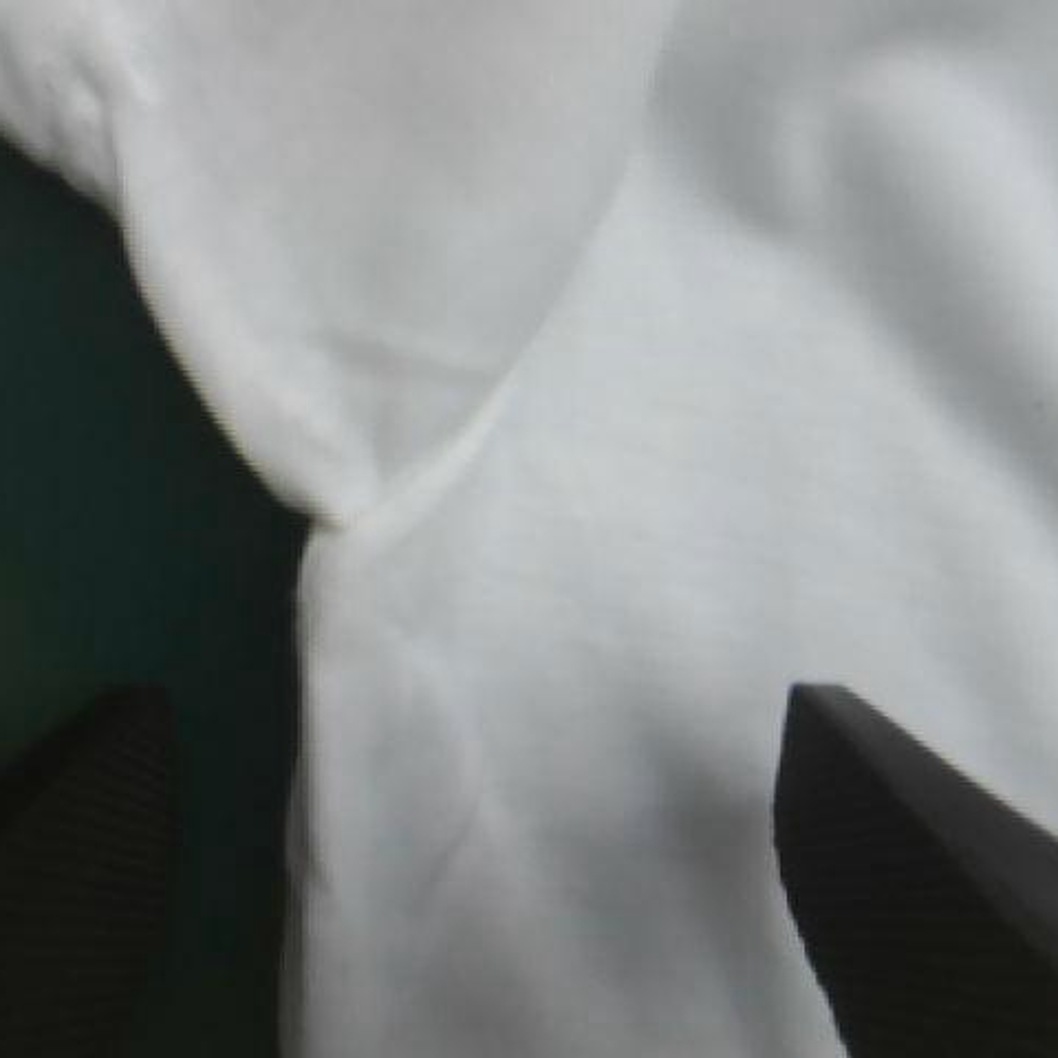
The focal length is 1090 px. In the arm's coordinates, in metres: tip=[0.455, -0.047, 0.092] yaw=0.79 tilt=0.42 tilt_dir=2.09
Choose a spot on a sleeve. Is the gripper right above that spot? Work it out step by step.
Sleeve: pixel (358, 188)
Going straight down, the gripper lands at: (474, 738)
Offset right in the picture ≈ -0.012 m
Offset up in the picture ≈ 0.067 m
Picture right, in the arm's axes = (cos(yaw), sin(yaw)) = (cos(0.79), sin(0.79)) = (0.704, 0.710)
Picture up, in the arm's axes = (-sin(yaw), cos(yaw)) = (-0.710, 0.704)
Move = offset right · picture right + offset up · picture up = -0.012 · (0.704, 0.710) + 0.067 · (-0.710, 0.704) = (-0.056, 0.039) m
New position = tip + move = (0.455, -0.047) + (-0.056, 0.039) = (0.399, -0.008) m
Length of the move = √((-0.056)² + 0.039²) = 0.068 m
Lined up (within 0.02 m)? 0.068 ≥ 0.02, so no
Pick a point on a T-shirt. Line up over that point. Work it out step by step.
T-shirt: pixel (695, 358)
Going straight down, the gripper lands at: (474, 738)
Offset right in the picture ≈ 0.030 m
Offset up in the picture ≈ 0.047 m
Picture right, in the arm's axes = (cos(yaw), sin(yaw)) = (cos(0.79), sin(0.79)) = (0.704, 0.710)
Picture up, in the arm's axes = (-sin(yaw), cos(yaw)) = (-0.710, 0.704)
Move = offset right · picture right + offset up · picture up = 0.030 · (0.704, 0.710) + 0.047 · (-0.710, 0.704) = (-0.012, 0.054) m
New position = tip + move = (0.455, -0.047) + (-0.012, 0.054) = (0.443, 0.007) m
Length of the move = √((-0.012)² + 0.054²) = 0.055 m
Lined up before moving (within 0.02 m)? 0.055 ≥ 0.02, so no
